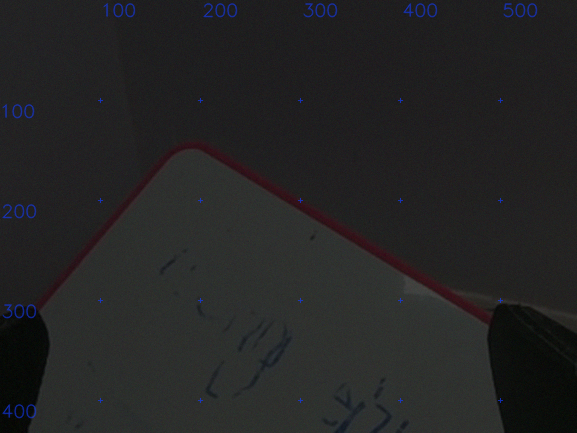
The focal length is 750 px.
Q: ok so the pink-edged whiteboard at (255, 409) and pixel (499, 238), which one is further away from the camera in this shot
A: Out of the pink-edged whiteboard at (255, 409) and pixel (499, 238), the one further from the camera is pixel (499, 238).
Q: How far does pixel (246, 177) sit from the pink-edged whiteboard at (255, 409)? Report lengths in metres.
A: As the crow flies, the pink-edged whiteboard at (255, 409) to pixel (246, 177) is 0.163 m.
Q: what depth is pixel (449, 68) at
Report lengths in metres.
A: The range from the camera to pixel (449, 68) is 0.559 m.
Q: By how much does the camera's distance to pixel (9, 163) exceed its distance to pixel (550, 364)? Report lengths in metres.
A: Pixel (9, 163) is more remote from the camera than pixel (550, 364) by 0.431 m.
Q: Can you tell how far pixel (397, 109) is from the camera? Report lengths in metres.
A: From where the picture was taken, pixel (397, 109) is about 0.596 m away.
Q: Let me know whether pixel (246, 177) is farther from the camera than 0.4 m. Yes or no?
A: Yes.
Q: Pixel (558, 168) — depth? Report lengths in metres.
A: The depth at pixel (558, 168) is 0.578 m.
